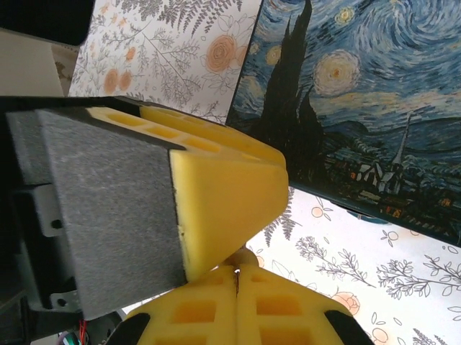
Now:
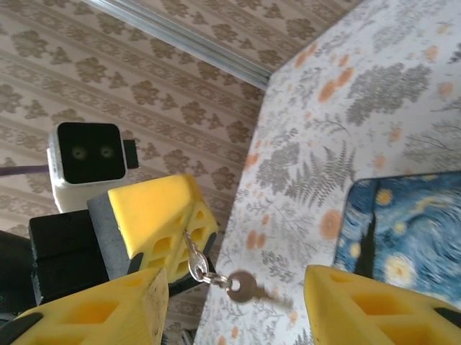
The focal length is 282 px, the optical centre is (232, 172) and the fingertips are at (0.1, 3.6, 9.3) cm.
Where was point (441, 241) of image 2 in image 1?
[404, 25]
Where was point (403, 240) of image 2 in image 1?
[347, 32]
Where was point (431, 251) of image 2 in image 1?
[387, 40]
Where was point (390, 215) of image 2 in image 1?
[333, 1]
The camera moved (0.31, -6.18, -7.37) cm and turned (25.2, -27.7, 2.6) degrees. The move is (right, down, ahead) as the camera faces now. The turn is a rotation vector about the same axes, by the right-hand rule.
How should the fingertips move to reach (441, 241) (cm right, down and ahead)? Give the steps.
Match in image 1: (404, 25)
Lens distortion: small
With the camera's turn undone = (404, 25) rotated by (-25.2, 27.7, -2.6) degrees = (623, 111)
Shift in x = 623 − 441 = 182 px
Pixels from centre = 623 − 232 = 391 px
Depth = (focal length × move right − pixels from centre × move ahead) / shift = (282 × 0.31 − 391 × (-7.37)) / 182 = (87.42 − (-2881.67)) / 182 = 2969.09 / 182 = 16.3 cm
Right of the camera ≈ 12.3 cm
Down from the camera ≈ 4.0 cm
From the fingertips = (right, down, depth) − fingertips = (12.3, 4.0, 16.3) − (0.1, 3.6, 9.3) = (12.2, 0.4, 7.0) cm
Between the fingers? no
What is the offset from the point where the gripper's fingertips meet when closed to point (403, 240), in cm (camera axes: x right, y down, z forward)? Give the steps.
Match in image 1: (347, 32)
Lens distortion: small
With the camera's turn undone = (347, 32) rotated by (-25.2, 27.7, -2.6) degrees = (524, 134)
Shift in x = 524 − 403 = 121 px
Pixels from centre = 524 − 232 = 292 px
Depth = (focal length × move right − pixels from centre × move ahead) / shift = (282 × 0.31 − 292 × (-7.37)) / 121 = (87.42 − (-2152.04)) / 121 = 2239.46 / 121 = 18.5 cm
Right of the camera = (x − centre x) × depth / focal length = (403 − 232) × 18.5 / 282 = 11.2 cm
Down from the camera = (y − centre y) × depth / focal length = (240 − 172) × 18.5 / 282 = 4.5 cm
From the fingertips = (right, down, depth) − fingertips = (11.2, 4.5, 18.5) − (0.1, 3.6, 9.3) = (11.1, 0.9, 9.2) cm
Between the fingers? no
